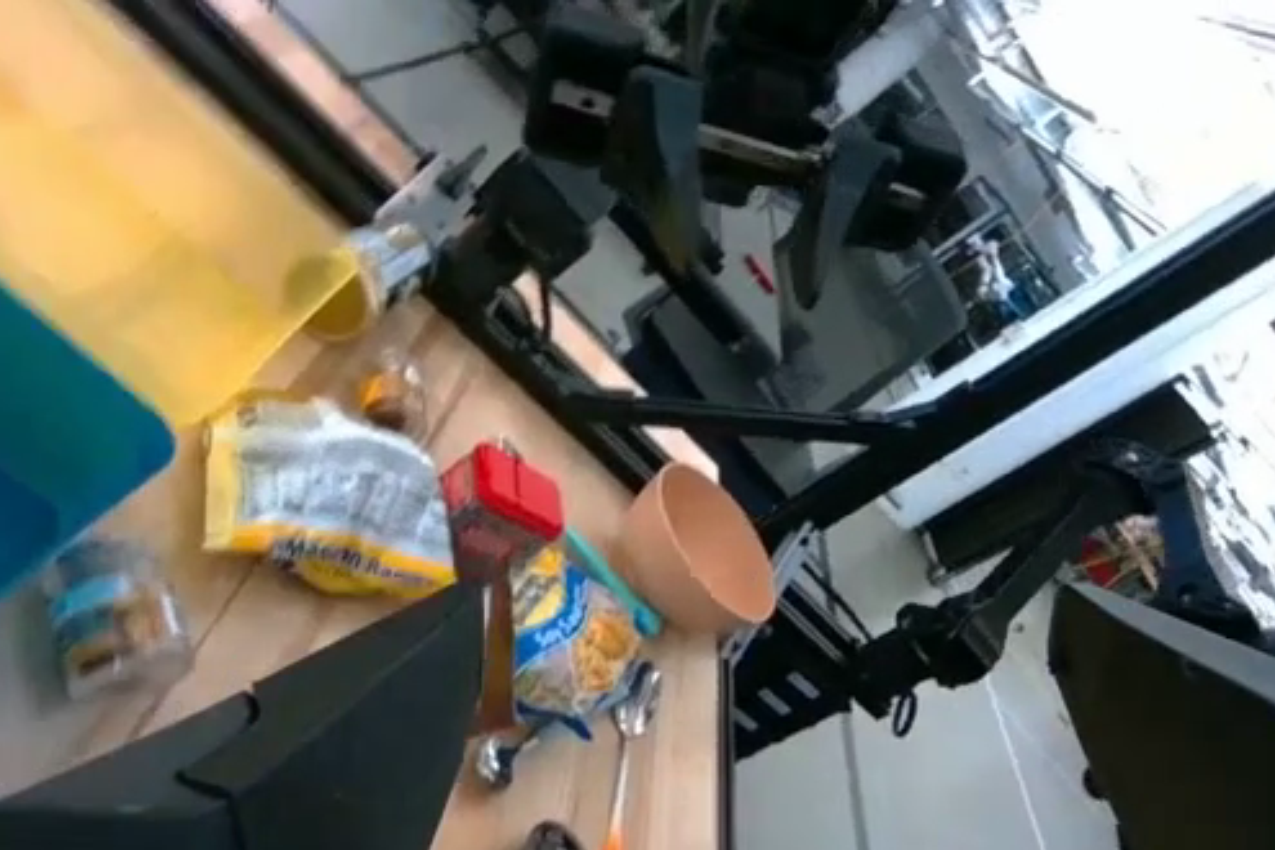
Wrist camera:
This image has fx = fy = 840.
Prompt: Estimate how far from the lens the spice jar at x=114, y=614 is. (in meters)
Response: 0.307 meters

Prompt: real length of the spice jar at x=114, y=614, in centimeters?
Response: 5.7 centimeters

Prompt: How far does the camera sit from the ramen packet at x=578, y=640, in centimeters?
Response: 51.4 centimeters

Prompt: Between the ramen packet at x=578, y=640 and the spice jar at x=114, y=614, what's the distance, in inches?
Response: 10.1 inches

